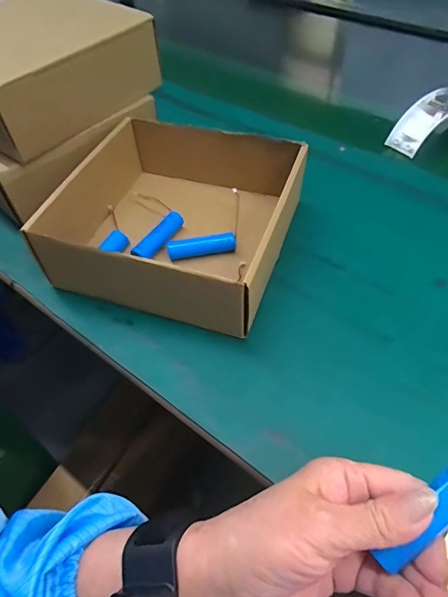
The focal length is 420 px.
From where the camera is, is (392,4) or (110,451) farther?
(392,4)

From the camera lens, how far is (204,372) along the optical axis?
343mm

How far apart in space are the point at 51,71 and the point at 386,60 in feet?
5.124

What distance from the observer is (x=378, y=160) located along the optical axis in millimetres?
519

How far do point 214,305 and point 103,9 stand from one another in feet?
1.681

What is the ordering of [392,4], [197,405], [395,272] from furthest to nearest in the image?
[392,4] → [395,272] → [197,405]

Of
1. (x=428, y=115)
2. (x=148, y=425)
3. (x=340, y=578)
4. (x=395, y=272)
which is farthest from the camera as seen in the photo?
(x=148, y=425)

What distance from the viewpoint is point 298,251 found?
41.5cm

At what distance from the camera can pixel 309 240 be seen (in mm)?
425

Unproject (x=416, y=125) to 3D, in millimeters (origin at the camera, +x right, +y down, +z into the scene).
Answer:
(234, -211, 514)

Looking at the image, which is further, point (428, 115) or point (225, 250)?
point (428, 115)

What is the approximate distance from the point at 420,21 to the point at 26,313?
1.588 meters

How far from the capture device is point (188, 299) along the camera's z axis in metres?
0.347

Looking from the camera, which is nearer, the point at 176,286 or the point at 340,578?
the point at 340,578

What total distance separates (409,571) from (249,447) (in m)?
0.127

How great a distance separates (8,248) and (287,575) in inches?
15.51

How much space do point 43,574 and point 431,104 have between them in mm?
595

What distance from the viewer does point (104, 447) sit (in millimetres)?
906

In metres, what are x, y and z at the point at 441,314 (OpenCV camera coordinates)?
(0.187, 0.014, 0.363)

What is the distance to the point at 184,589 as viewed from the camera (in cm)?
20.6

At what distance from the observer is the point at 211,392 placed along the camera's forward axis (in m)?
0.332

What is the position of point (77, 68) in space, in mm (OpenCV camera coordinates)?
(-134, -211, 387)

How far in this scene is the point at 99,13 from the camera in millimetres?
592
